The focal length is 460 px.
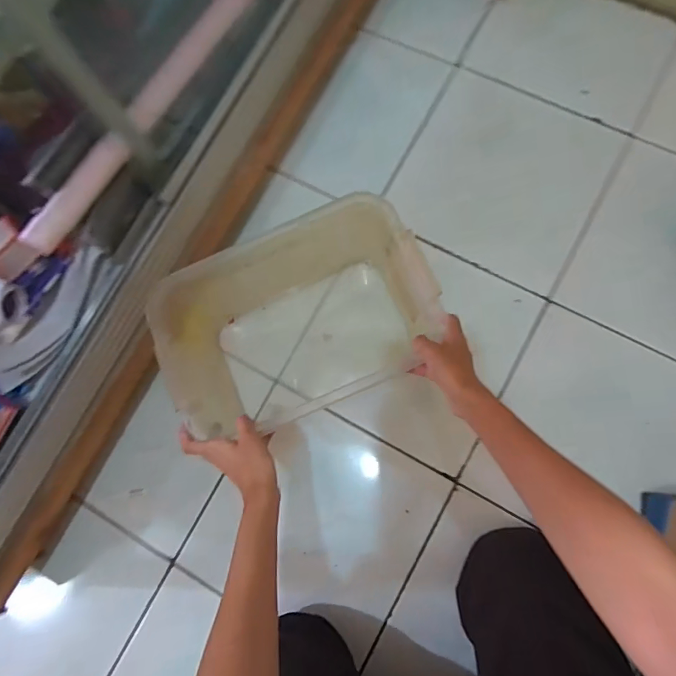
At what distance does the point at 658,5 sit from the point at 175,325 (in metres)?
0.875

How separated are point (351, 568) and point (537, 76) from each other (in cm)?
80.5

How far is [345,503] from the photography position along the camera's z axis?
2.161ft

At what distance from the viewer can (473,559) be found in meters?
0.584

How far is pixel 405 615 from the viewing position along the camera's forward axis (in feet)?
2.037

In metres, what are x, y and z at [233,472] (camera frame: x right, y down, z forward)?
(-0.105, 0.137, 0.470)

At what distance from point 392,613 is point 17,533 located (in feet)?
1.621

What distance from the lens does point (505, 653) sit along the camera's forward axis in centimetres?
49.2

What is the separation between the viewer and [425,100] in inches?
29.54

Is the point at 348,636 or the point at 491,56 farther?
the point at 491,56

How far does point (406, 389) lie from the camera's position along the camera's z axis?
67.7 centimetres

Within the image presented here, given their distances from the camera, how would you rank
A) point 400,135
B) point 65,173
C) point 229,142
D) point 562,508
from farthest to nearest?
point 400,135, point 229,142, point 65,173, point 562,508

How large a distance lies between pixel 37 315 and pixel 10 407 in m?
0.111

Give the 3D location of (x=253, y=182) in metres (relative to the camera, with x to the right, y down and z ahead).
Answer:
(-0.126, -0.233, 0.700)

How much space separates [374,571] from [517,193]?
1.952 feet

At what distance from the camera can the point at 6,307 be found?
0.502 metres

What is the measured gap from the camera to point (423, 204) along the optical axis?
72.8 centimetres

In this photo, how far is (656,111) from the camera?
0.694m

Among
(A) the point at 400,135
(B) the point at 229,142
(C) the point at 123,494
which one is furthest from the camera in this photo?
(A) the point at 400,135

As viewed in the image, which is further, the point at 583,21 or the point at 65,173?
the point at 583,21

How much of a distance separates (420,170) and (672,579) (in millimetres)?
614

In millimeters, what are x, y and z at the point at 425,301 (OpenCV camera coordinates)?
(103, -42, 541)

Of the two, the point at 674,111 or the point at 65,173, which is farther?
the point at 674,111
